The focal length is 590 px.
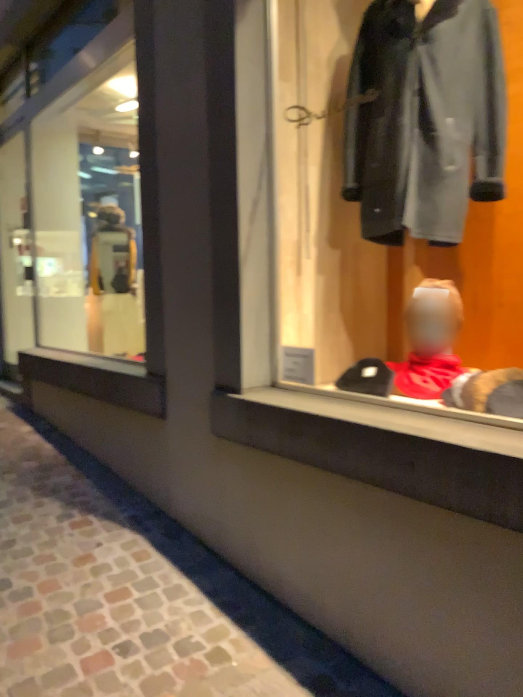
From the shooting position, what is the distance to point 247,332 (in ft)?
7.18

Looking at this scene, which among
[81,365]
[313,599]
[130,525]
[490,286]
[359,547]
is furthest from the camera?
[81,365]

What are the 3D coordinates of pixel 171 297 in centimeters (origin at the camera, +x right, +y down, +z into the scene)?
(-38, -19, 252)

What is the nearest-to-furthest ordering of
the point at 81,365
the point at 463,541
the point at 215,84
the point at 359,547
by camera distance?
the point at 463,541, the point at 359,547, the point at 215,84, the point at 81,365

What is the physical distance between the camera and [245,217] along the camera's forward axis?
6.95ft

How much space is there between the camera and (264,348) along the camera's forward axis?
88.8 inches

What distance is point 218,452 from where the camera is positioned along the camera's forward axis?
2361 millimetres

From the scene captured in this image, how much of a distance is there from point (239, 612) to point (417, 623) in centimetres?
66

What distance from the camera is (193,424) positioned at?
2.50 metres

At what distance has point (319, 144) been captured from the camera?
7.96ft

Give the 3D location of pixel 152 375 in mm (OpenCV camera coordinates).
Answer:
(-507, 164, 2750)

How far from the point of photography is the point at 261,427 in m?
2.09

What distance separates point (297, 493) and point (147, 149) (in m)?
1.68

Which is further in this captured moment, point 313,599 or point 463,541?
point 313,599

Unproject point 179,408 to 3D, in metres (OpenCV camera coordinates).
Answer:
(-0.35, 0.30, 2.56)

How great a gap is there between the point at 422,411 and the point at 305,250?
981 millimetres

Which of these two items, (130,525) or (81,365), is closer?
(130,525)

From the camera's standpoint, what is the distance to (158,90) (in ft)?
8.44

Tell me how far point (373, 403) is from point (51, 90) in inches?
130

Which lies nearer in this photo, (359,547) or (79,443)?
(359,547)

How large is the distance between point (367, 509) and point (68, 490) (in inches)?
71.3

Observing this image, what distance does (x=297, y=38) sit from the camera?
2.30 meters

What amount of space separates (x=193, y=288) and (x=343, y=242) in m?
0.69
